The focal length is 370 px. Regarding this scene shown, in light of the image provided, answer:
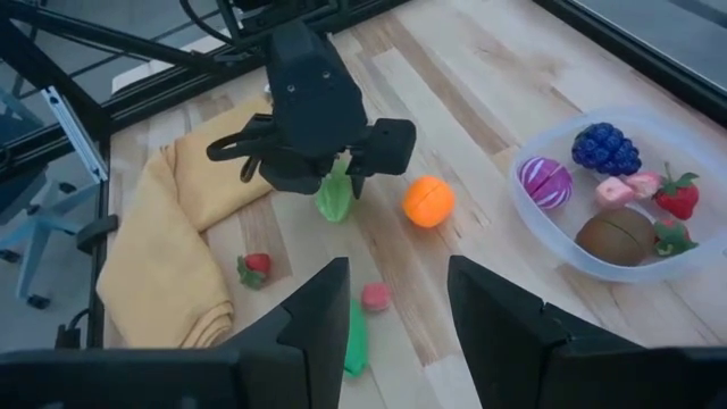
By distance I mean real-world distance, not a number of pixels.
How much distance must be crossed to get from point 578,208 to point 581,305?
0.331 ft

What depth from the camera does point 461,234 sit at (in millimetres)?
395

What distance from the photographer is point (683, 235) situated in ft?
1.032

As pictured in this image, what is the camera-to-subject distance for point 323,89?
0.236m

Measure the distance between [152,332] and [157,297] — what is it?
4.1 centimetres

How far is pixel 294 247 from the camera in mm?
431

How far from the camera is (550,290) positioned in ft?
1.132

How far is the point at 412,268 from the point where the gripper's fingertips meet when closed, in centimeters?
28.3

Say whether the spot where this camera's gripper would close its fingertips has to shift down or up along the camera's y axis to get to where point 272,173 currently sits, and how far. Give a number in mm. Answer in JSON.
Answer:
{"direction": "up", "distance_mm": 48}

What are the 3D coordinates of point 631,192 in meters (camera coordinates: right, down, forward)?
(0.253, -0.014, 0.348)

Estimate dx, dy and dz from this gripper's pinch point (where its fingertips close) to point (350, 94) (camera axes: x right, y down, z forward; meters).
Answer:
(-0.020, -0.092, 0.134)

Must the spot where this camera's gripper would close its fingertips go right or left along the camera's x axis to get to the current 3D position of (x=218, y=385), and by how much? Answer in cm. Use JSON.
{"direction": "left", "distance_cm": 2.5}

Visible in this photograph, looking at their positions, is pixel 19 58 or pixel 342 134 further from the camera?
pixel 19 58

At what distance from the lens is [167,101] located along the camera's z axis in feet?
2.063

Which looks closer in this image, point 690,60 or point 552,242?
point 552,242

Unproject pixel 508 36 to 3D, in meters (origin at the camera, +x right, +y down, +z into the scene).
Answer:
(0.214, -0.254, 0.549)

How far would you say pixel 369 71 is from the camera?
57.5 cm

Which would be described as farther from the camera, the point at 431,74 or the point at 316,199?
the point at 431,74

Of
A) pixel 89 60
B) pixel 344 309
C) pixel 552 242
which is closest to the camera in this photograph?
pixel 344 309

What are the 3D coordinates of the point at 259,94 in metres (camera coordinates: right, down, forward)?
(-0.162, -0.172, 0.567)

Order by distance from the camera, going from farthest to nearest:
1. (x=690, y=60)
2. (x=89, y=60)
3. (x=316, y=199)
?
(x=89, y=60)
(x=690, y=60)
(x=316, y=199)

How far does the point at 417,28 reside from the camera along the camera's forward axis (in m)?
0.607

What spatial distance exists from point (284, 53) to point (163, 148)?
1.274 ft

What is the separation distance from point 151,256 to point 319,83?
0.340 meters

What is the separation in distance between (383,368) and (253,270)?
0.549 ft

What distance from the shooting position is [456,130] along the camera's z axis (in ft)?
1.554

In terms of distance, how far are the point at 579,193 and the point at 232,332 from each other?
39.4cm
